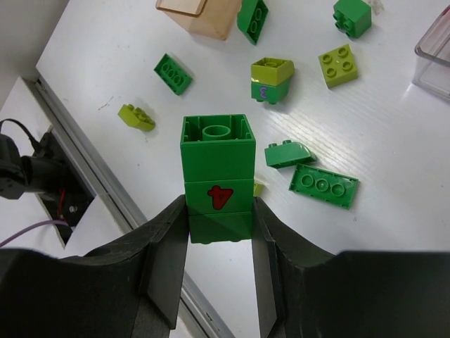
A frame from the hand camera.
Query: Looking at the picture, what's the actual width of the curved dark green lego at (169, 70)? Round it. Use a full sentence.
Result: In reality, the curved dark green lego at (169, 70) is 3 centimetres wide.
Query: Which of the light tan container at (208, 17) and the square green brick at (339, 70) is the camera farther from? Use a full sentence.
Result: As for the light tan container at (208, 17) and the square green brick at (339, 70), the farther away is the light tan container.
